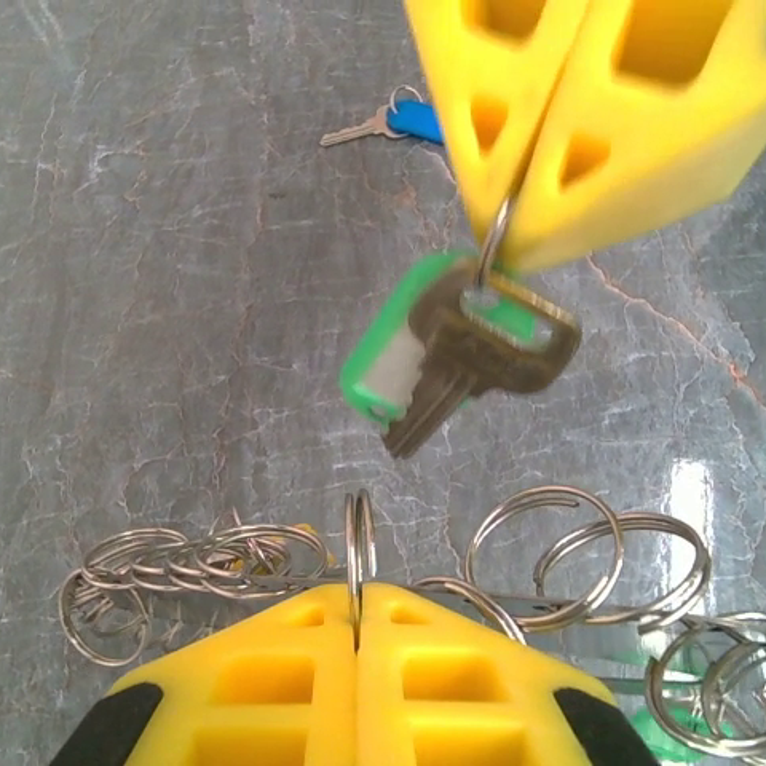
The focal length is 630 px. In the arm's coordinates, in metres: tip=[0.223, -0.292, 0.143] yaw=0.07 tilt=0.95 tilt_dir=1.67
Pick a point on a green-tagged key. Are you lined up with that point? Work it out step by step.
Green-tagged key: at (460, 359)
Spot straight below the gripper: (376, 677)
Error right in the picture ≈ 0.018 m
Error up in the picture ≈ 0.037 m
Picture right, in the arm's axes = (cos(yaw), sin(yaw)) = (cos(0.07), sin(0.07)) = (0.998, 0.070)
Picture up, in the arm's axes = (-sin(yaw), cos(yaw)) = (-0.070, 0.998)
Move = error right · picture right + error up · picture up = 0.018 · (0.998, 0.070) + 0.037 · (-0.070, 0.998) = (0.015, 0.038) m
Target = tip + move = (0.223, -0.292) + (0.015, 0.038) = (0.238, -0.254) m
Length of the move = √(0.015² + 0.038²) = 0.041 m
Lined up (within 0.02 m)? 0.041 ≥ 0.02, so no
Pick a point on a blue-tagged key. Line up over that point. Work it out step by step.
Blue-tagged key: at (396, 126)
Spot straight below the gripper: (376, 677)
Error right in the picture ≈ 0.016 m
Error up in the picture ≈ 0.259 m
Picture right, in the arm's axes = (cos(yaw), sin(yaw)) = (cos(0.07), sin(0.07)) = (0.998, 0.070)
Picture up, in the arm's axes = (-sin(yaw), cos(yaw)) = (-0.070, 0.998)
Move = error right · picture right + error up · picture up = 0.016 · (0.998, 0.070) + 0.259 · (-0.070, 0.998) = (-0.002, 0.260) m
Target = tip + move = (0.223, -0.292) + (-0.002, 0.260) = (0.221, -0.032) m
Length of the move = √((-0.002)² + 0.260²) = 0.260 m
Already lined up (within 0.02 m)? 0.260 ≥ 0.02, so no
